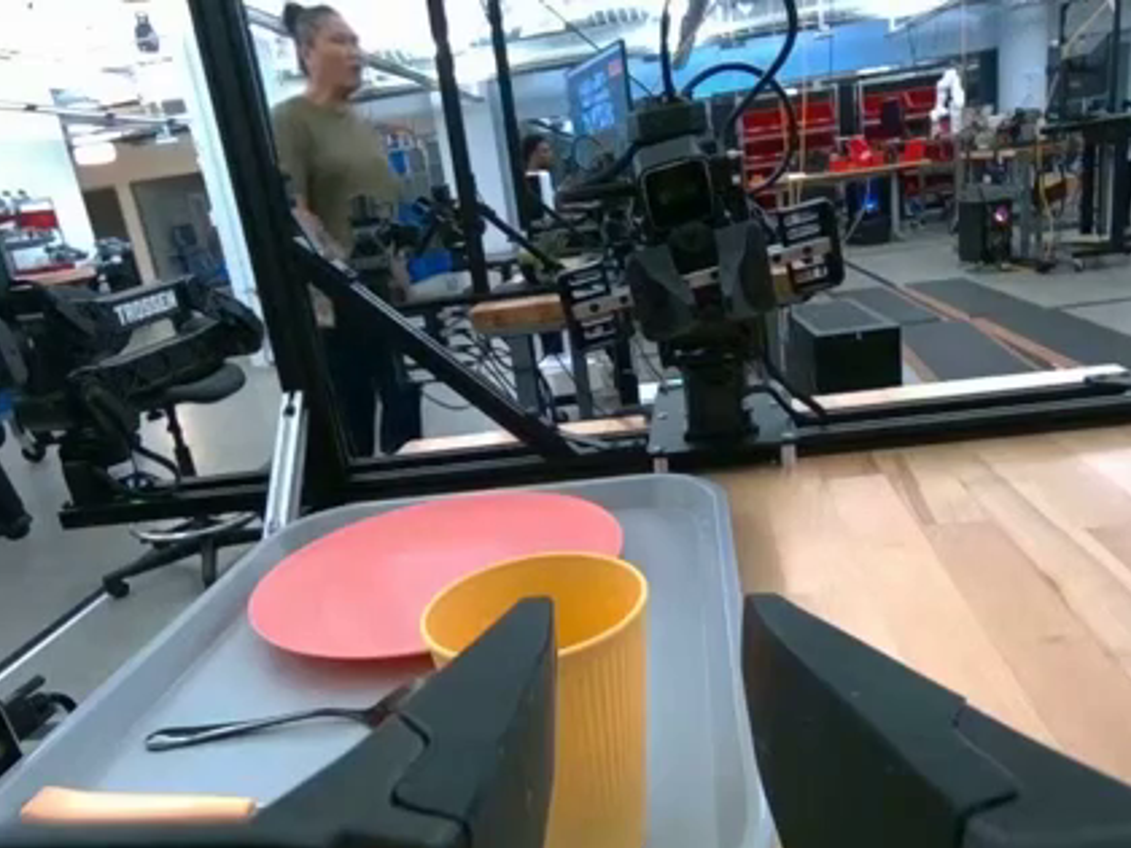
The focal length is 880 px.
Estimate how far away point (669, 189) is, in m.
0.569
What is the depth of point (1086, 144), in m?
4.840
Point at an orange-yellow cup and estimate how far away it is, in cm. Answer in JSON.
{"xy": [591, 582], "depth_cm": 32.9}
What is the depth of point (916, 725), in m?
0.071
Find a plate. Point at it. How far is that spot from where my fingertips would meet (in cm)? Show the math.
Where the fingertips would meet: pixel (665, 637), depth ~ 10.9 cm
Plate: pixel (340, 601), depth ~ 56.1 cm
Ahead = object depth - fingertip depth = 56.1 - 10.9 = 45.2 cm
Right of the fingertips ~ -16.4 cm
Down from the fingertips ~ 5.4 cm
Distance = sqrt(ahead**2 + right**2 + down**2) = sqrt(45.2**2 + (-16.4)**2 + 5.4**2) = 48.4 cm
